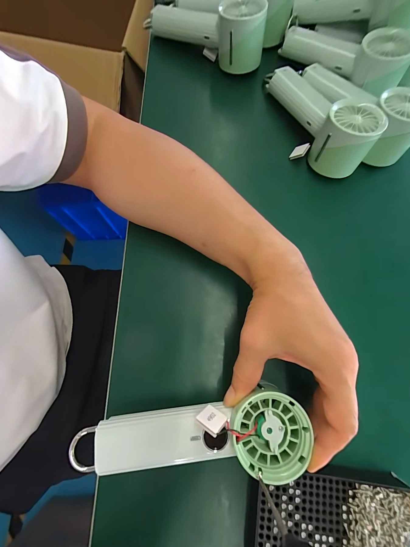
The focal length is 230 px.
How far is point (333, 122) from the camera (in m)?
0.262
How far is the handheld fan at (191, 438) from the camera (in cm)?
19.2
